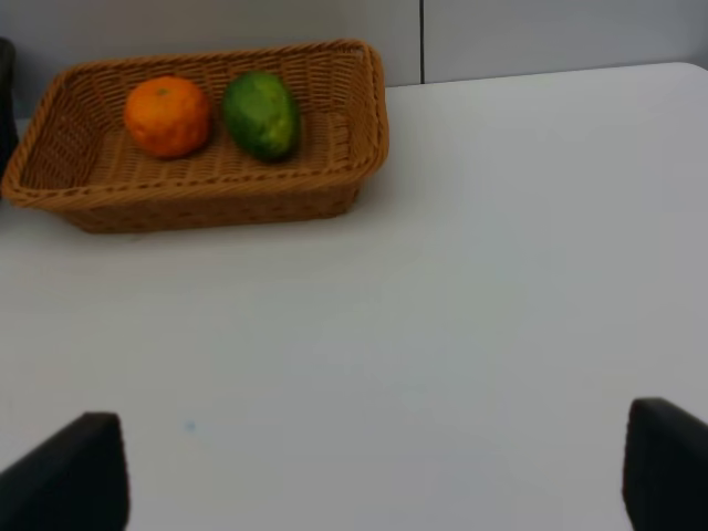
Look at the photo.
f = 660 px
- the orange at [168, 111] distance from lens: 0.570 metres
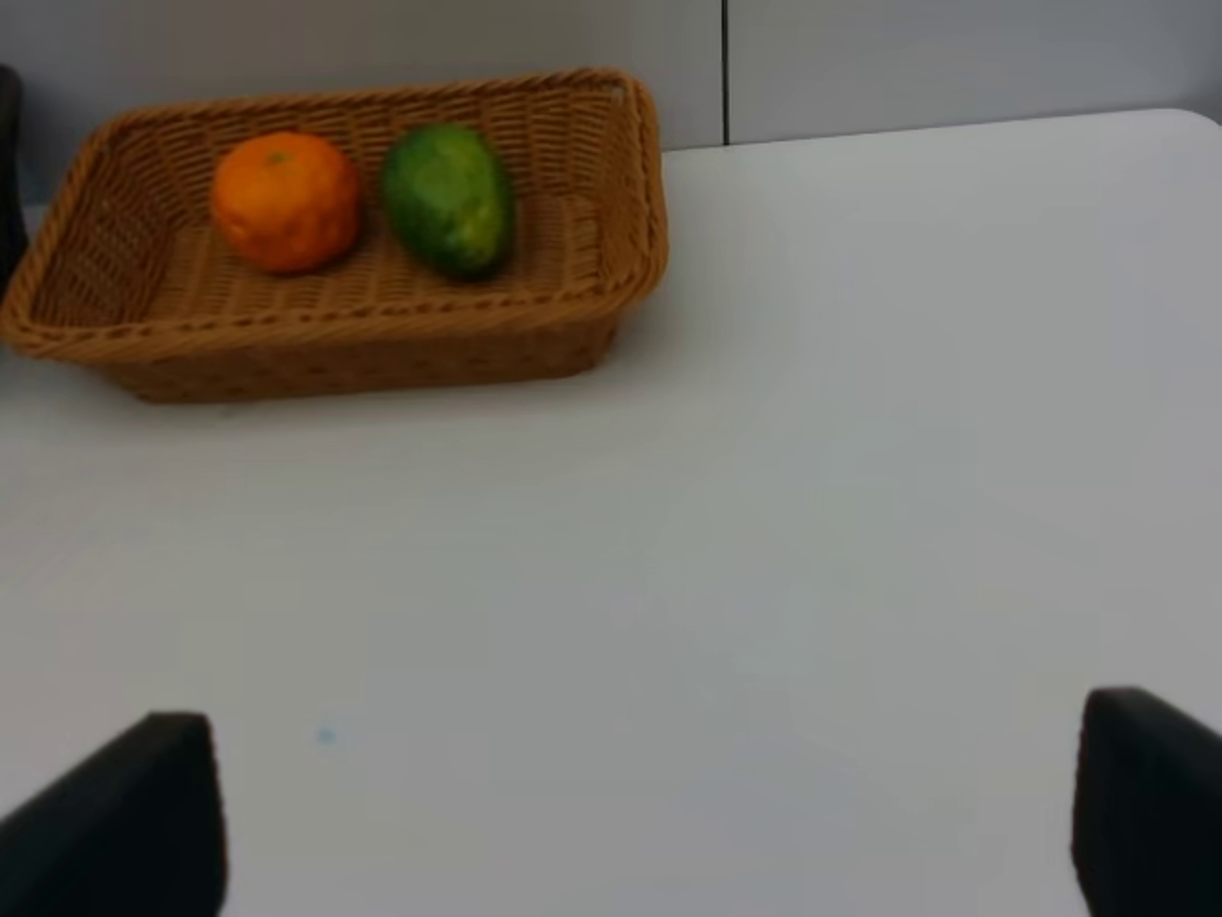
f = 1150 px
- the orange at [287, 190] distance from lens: 0.569 metres
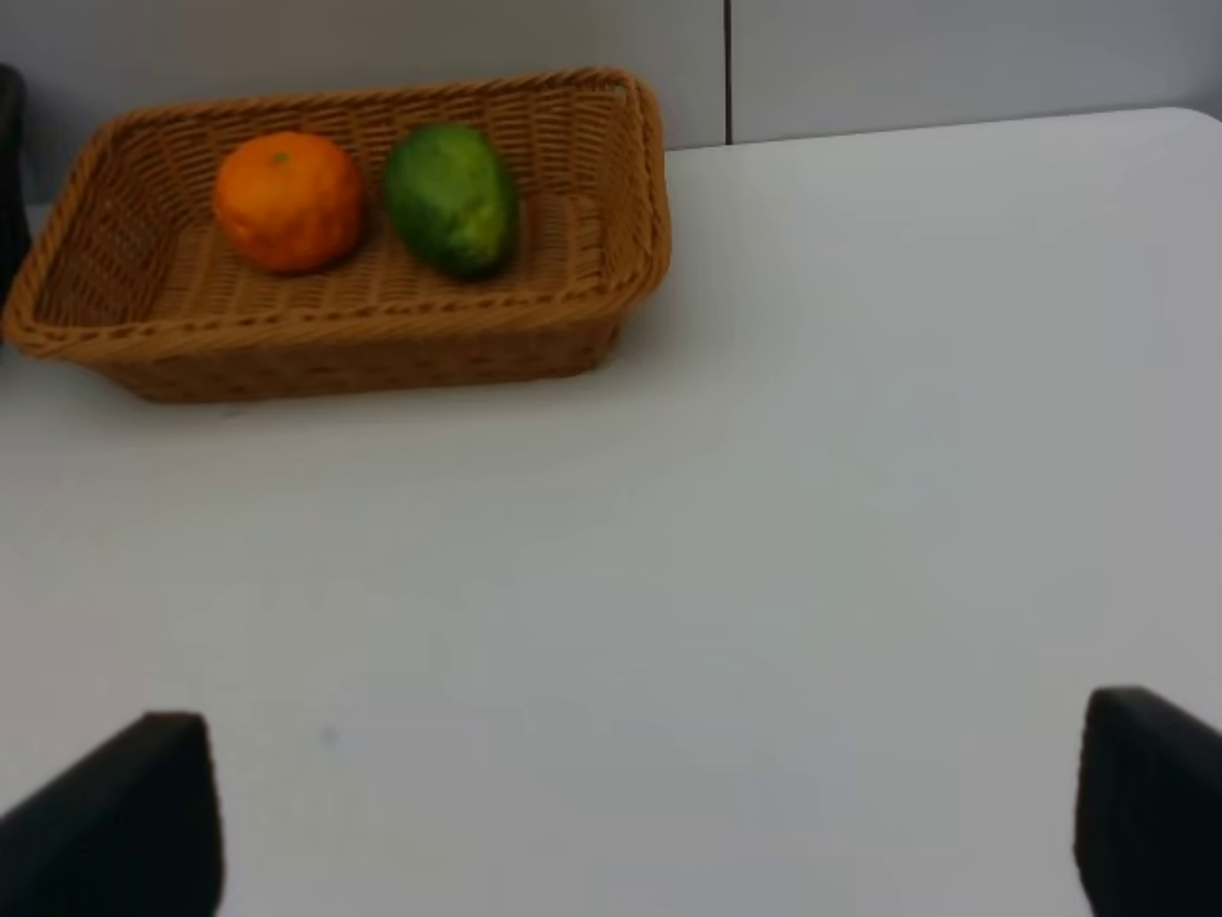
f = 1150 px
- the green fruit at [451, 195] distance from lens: 0.556 metres
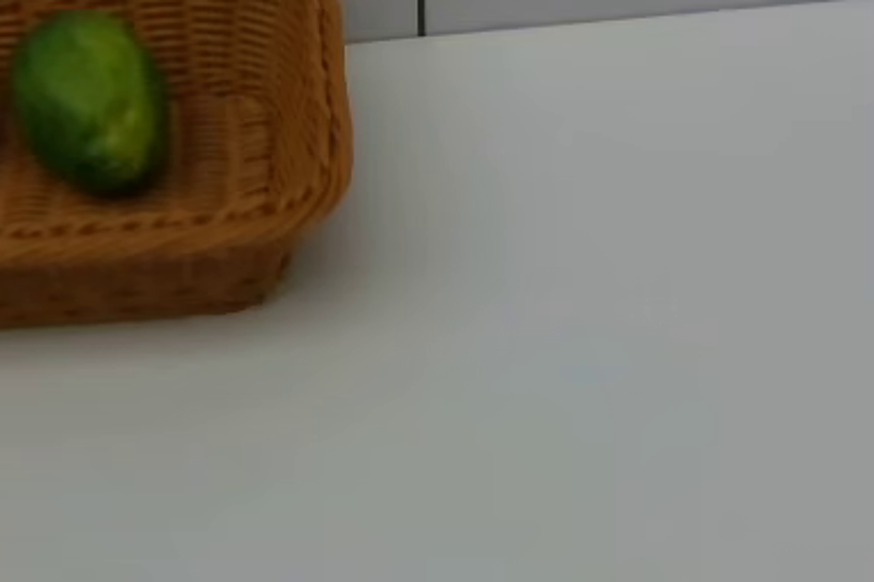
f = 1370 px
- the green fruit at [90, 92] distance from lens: 0.557 metres
